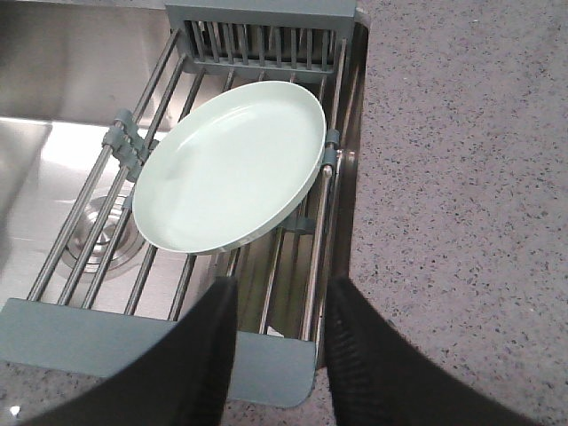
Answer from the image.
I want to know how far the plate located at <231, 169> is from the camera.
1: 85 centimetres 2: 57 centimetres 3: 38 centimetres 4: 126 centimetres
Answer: 3
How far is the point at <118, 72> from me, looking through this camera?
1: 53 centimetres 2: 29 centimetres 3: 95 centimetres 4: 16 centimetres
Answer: 1
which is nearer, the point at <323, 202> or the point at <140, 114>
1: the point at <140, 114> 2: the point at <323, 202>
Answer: 2
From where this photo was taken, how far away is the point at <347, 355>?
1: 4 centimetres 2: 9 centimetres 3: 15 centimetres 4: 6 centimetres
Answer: 2
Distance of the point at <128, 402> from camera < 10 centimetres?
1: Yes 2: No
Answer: 1
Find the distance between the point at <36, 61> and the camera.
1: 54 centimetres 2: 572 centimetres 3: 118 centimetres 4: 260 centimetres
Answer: 1
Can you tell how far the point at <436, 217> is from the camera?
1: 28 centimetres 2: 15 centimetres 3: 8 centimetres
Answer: 1
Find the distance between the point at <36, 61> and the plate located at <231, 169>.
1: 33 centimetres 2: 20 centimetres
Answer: 1
